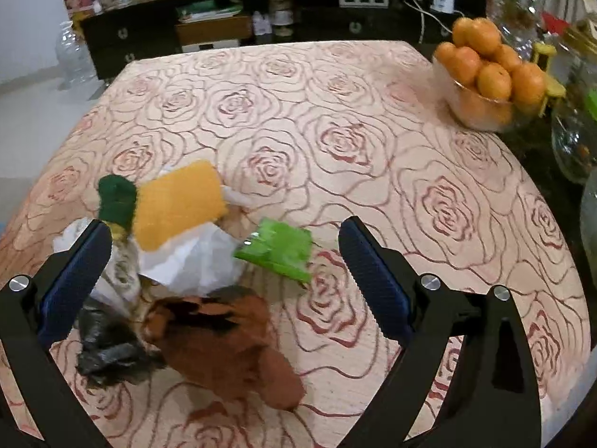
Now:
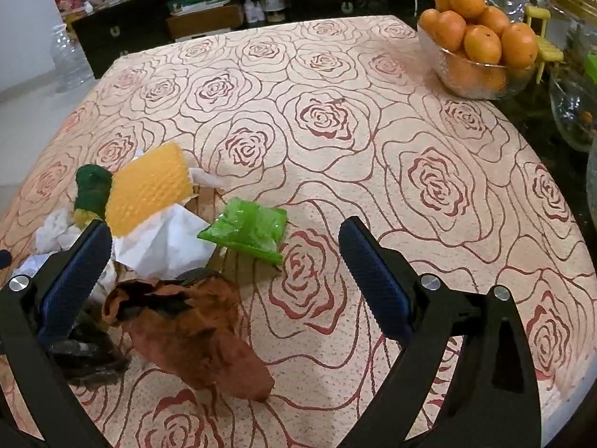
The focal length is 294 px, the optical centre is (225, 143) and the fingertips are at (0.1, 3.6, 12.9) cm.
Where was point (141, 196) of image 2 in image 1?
[171, 211]
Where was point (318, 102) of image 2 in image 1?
[337, 126]
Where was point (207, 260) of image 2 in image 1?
[238, 278]
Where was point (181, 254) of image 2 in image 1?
[213, 271]
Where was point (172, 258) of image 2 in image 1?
[204, 275]
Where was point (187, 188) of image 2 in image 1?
[219, 207]
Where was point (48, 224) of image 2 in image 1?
[69, 234]
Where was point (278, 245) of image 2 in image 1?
[305, 264]
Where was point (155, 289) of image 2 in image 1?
[198, 307]
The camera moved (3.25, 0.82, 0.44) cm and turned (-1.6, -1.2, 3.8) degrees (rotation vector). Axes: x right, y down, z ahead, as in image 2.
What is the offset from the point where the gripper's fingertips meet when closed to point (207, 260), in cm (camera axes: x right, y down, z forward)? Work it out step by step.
Same point in image 1: (238, 278)
Lens distortion: small
With the camera's turn undone = (238, 278) rotated by (1.6, 1.2, -3.8) degrees = (253, 267)
Disparity in x = 253 - 207 = 46 px
Pixels from centre = 253 - 225 = 28 px
Depth = (focal length · move right - pixels from centre · move ahead) / disparity = (294 · 3.25 - 28 · 0.44) / 46 = (955.5 - 12.32) / 46 = 943.18 / 46 = 20.5 cm
Right of the camera ≈ -1.3 cm
Down from the camera ≈ 8.7 cm
Offset = (right, down, depth) - fingertips = (-1.3, 8.7, 20.5) - (0.1, 3.6, 12.9) = (-1.4, 5.1, 7.6) cm
Between the fingers? no
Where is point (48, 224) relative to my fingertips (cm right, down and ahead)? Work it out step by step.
Same point in image 1: (69, 234)
Lens distortion: too large to triangulate
Depth ≈ 21.6 cm
Right of the camera ≈ -15.4 cm
Down from the camera ≈ 7.1 cm
Offset = (right, down, depth) - fingertips = (-15.4, 7.1, 21.6) - (0.1, 3.6, 12.9) = (-15.5, 3.5, 8.7) cm
Between the fingers? no
